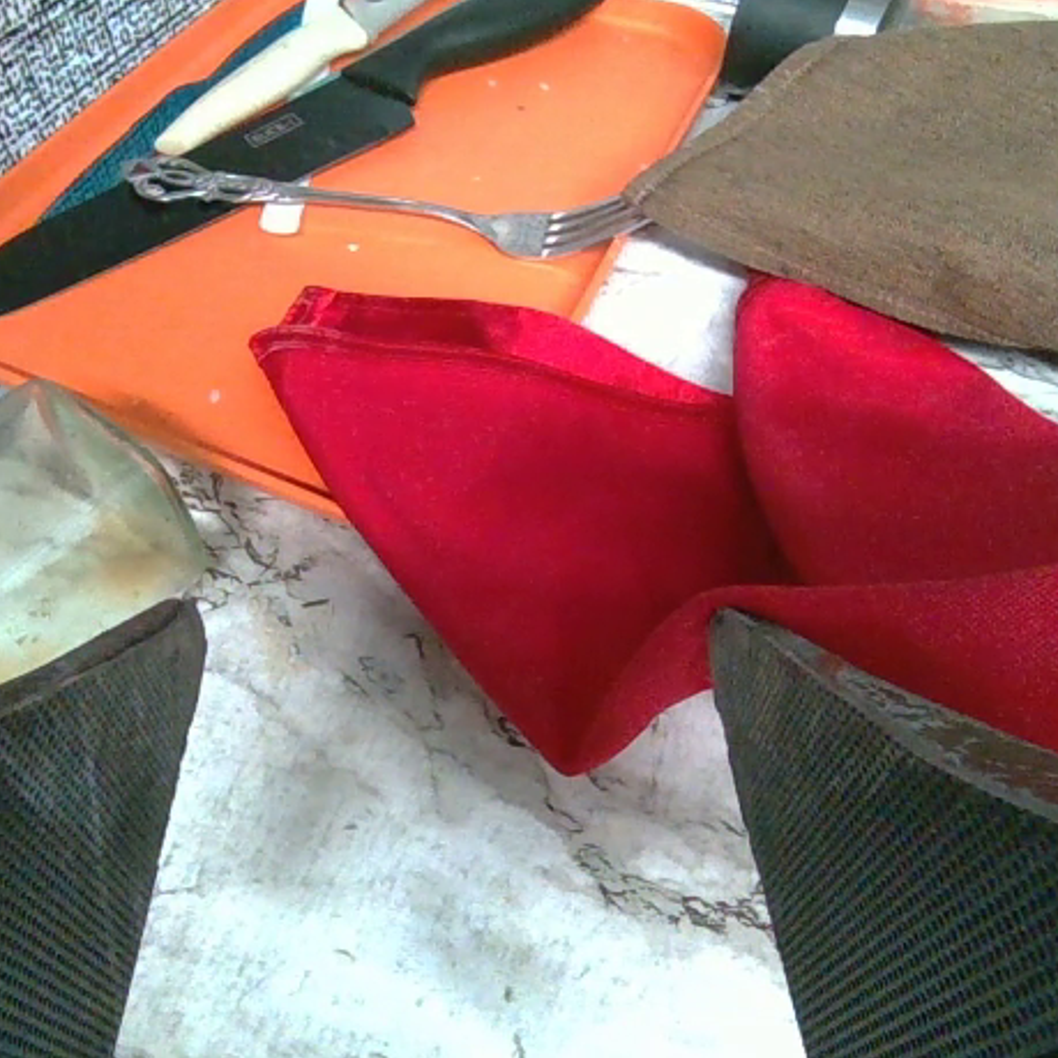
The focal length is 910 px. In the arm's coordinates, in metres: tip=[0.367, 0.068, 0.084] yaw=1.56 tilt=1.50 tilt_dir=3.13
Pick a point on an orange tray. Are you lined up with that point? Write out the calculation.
Orange tray: at (549, 127)
Spot straight below the gripper: (433, 788)
Offset right in the picture ~ 0.042 m
Offset up in the picture ~ 0.269 m
Picture right, in the arm's axes = (cos(yaw), sin(yaw)) = (cos(1.56), sin(1.56)) = (0.011, 1.000)
Picture up, in the arm's axes = (-sin(yaw), cos(yaw)) = (-1.000, 0.011)
Move = offset right * picture right + offset up * picture up = 0.042 * (0.011, 1.000) + 0.269 * (-1.000, 0.011) = (-0.269, 0.045) m
New position = tip + move = (0.367, 0.068) + (-0.269, 0.045) = (0.098, 0.113) m
Length of the move = sqrt((-0.269)**2 + 0.045**2) = 0.273 m
Lined up (within 0.02 m)? 0.273 >= 0.02, so no
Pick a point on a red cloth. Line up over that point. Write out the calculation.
Red cloth: at (565, 499)
Spot straight below the gripper: (433, 788)
Offset right in the picture ~ 0.034 m
Offset up in the picture ~ 0.072 m
Picture right, in the arm's axes = (cos(yaw), sin(yaw)) = (cos(1.56), sin(1.56)) = (0.011, 1.000)
Picture up, in the arm's axes = (-sin(yaw), cos(yaw)) = (-1.000, 0.011)
Move = offset right * picture right + offset up * picture up = 0.034 * (0.011, 1.000) + 0.072 * (-1.000, 0.011) = (-0.072, 0.035) m
New position = tip + move = (0.367, 0.068) + (-0.072, 0.035) = (0.295, 0.103) m
Length of the move = sqrt((-0.072)**2 + 0.035**2) = 0.080 m
Lined up already (within 0.02 m)? 0.080 >= 0.02, so no
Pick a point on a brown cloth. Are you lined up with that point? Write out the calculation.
Brown cloth: at (976, 180)
Spot straight below the gripper: (433, 788)
Offset right in the picture ~ 0.160 m
Offset up in the picture ~ 0.165 m
Picture right, in the arm's axes = (cos(yaw), sin(yaw)) = (cos(1.56), sin(1.56)) = (0.011, 1.000)
Picture up, in the arm's axes = (-sin(yaw), cos(yaw)) = (-1.000, 0.011)
Move = offset right * picture right + offset up * picture up = 0.160 * (0.011, 1.000) + 0.165 * (-1.000, 0.011) = (-0.163, 0.162) m
New position = tip + move = (0.367, 0.068) + (-0.163, 0.162) = (0.204, 0.230) m
Length of the move = sqrt((-0.163)**2 + 0.162**2) = 0.230 m
Lined up (within 0.02 m)? 0.230 >= 0.02, so no
